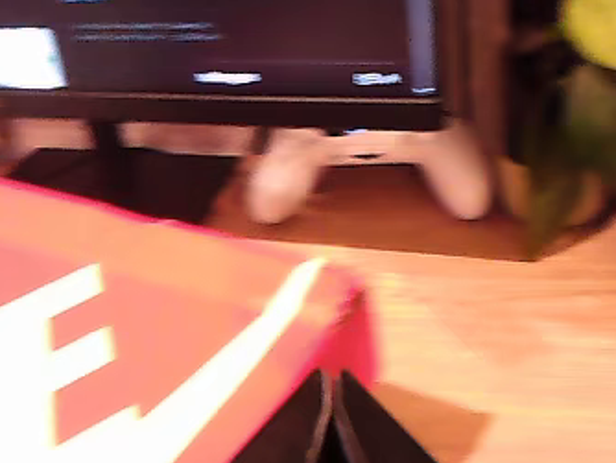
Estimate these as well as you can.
Question: Which one is closer to the lens, pixel (249, 23) or pixel (460, 286), in this image?
Answer: Pixel (249, 23).

Question: which one is more distant pixel (11, 19) or pixel (353, 141)
Answer: Pixel (353, 141).

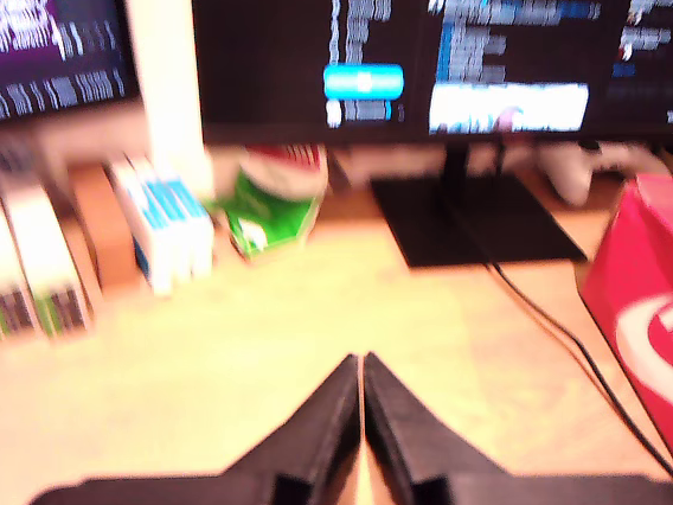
Question: Which one is closer to the lens, pixel (604, 91) or pixel (540, 381), in this image?
Answer: Pixel (540, 381).

Question: which one is more distant the shoebox at pixel (666, 317) or pixel (403, 435)
Answer: The shoebox at pixel (666, 317).

